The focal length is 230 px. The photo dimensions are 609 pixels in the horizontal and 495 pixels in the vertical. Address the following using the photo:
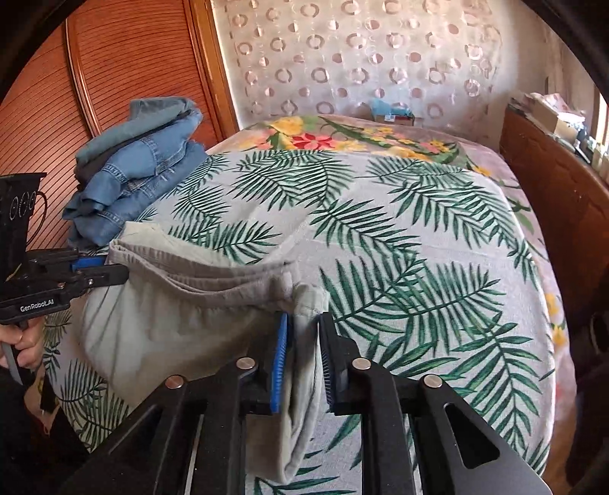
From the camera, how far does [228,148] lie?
96.5 cm

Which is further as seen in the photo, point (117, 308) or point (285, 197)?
point (285, 197)

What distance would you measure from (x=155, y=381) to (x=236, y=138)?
121.1cm

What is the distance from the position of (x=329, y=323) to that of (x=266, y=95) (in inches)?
87.52

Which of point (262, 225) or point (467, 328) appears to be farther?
point (262, 225)

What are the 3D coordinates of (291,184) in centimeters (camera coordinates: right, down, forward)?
(-1.1, -9.4, 27.3)

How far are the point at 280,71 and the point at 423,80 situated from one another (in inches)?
45.35

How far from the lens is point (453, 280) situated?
0.532ft

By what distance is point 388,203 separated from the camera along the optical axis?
0.23 metres

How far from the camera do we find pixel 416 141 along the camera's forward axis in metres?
0.94

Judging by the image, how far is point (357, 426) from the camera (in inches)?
4.35

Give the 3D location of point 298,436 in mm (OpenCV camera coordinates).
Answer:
(-1, 90, 99)

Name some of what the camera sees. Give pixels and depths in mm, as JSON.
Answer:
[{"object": "palm-leaf bed", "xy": [419, 236], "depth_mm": 197}]

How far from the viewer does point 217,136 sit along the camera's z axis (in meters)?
1.15

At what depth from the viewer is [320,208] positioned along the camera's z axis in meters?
0.24

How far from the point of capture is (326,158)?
308 millimetres

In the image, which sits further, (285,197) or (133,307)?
(285,197)

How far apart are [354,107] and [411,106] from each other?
0.47 m
